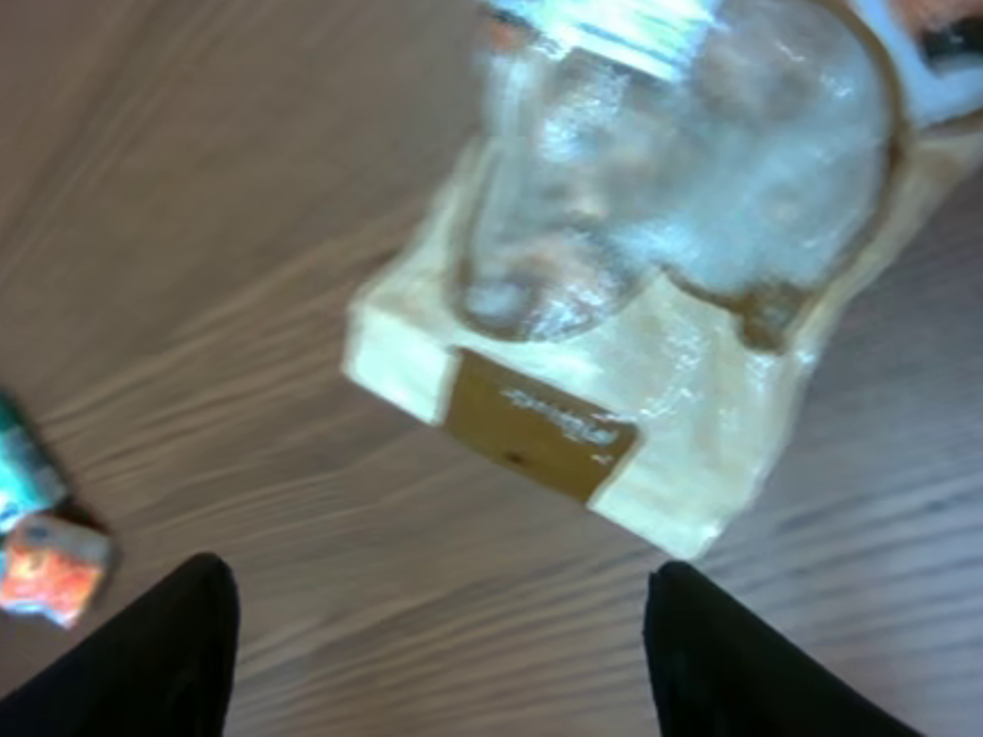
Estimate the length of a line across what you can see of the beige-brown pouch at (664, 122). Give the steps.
Actual span ≈ 14.1 cm
Endpoints: (490, 12), (886, 263)
Span in pixels = sqrt((886 - 490)^2 + (263 - 12)^2) = 469 px
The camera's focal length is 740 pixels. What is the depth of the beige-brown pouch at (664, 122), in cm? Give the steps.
Depth = focal length * actual span / span in pixels = 740 * 14.1 / 469 = 22.2 cm
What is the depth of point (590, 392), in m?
0.251
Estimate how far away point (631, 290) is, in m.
0.235
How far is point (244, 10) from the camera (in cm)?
27.6
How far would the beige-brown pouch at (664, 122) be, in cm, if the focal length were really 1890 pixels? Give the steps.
Depth = focal length * actual span / span in pixels = 1890 * 14.1 / 469 = 56.8 cm
